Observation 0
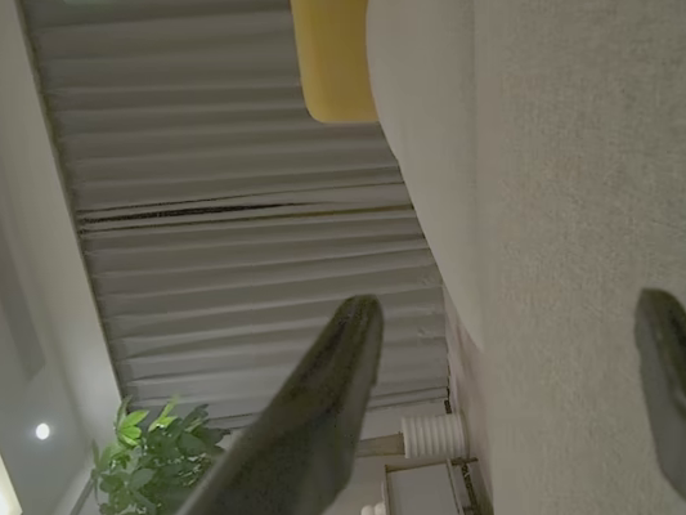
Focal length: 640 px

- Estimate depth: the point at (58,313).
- 417 centimetres
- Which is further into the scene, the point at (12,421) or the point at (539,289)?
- The point at (12,421)
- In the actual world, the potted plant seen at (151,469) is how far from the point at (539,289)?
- 353 centimetres
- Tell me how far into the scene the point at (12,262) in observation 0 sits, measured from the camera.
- 393 centimetres
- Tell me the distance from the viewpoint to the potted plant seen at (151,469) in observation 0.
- 347 centimetres
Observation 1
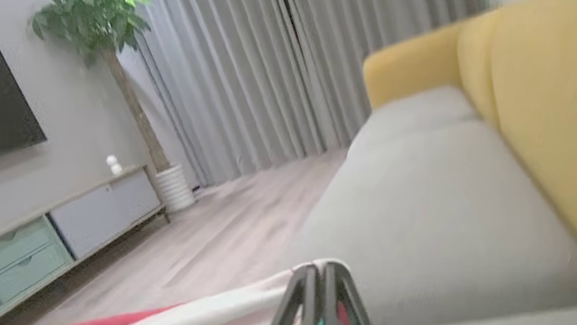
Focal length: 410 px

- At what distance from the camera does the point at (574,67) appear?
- 59 centimetres
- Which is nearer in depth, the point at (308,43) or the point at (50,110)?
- The point at (50,110)
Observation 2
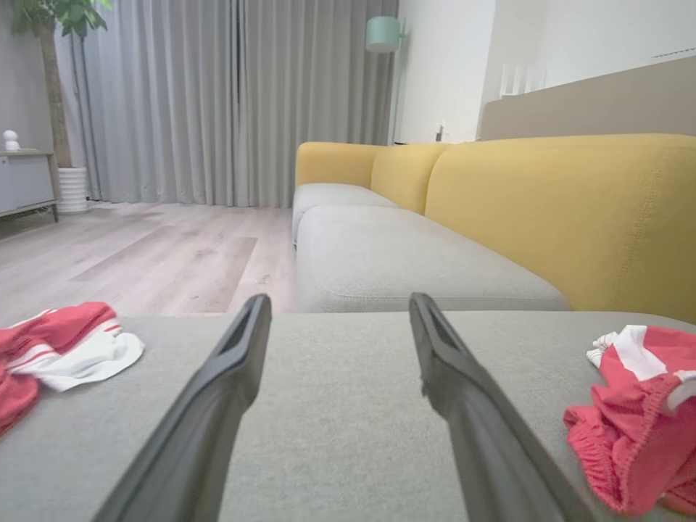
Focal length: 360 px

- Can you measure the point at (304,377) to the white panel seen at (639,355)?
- 32 centimetres
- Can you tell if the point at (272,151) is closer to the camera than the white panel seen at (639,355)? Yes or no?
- No
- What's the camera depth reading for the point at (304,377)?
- 33 centimetres
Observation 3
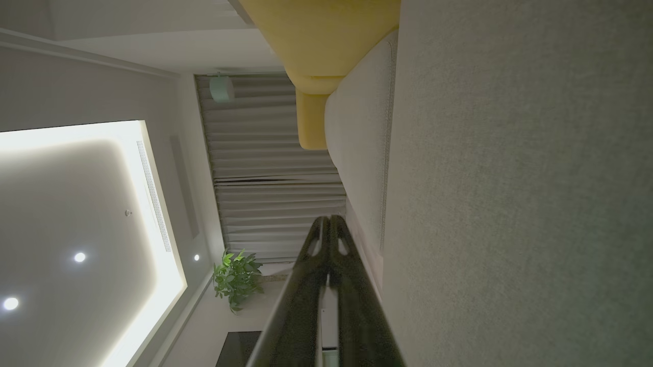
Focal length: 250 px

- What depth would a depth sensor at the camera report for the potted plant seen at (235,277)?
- 336 centimetres
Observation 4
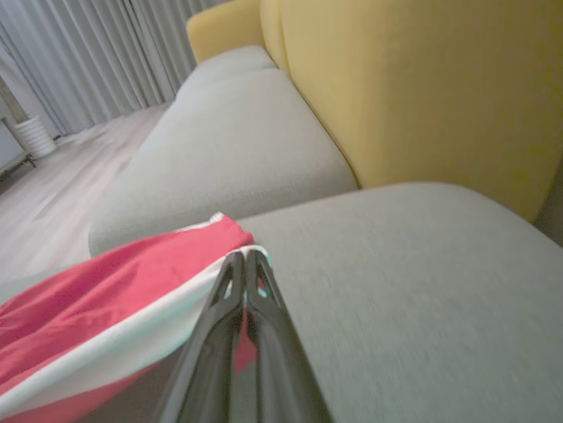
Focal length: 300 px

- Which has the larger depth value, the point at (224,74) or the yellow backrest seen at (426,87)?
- The point at (224,74)
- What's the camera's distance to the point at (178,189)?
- 57 centimetres
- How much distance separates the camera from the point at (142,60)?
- 317 centimetres
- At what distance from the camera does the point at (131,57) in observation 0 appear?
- 374 centimetres
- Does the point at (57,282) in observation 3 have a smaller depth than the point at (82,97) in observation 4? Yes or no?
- Yes
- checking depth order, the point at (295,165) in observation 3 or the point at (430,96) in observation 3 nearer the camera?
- The point at (430,96) in observation 3
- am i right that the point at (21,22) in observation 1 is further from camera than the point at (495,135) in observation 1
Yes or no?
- Yes
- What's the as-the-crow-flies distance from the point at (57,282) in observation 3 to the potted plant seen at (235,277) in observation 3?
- 183 centimetres
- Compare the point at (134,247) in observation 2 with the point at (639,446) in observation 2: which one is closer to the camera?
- The point at (639,446) in observation 2
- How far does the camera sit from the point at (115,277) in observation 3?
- 226 centimetres
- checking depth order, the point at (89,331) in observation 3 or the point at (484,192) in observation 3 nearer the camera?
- The point at (484,192) in observation 3
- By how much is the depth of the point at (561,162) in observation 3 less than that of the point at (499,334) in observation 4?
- 10 centimetres
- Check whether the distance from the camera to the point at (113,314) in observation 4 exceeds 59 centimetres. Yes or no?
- No
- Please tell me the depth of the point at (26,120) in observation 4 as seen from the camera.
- 262 centimetres
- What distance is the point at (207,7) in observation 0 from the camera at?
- 364 centimetres
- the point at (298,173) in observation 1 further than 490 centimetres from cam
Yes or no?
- No
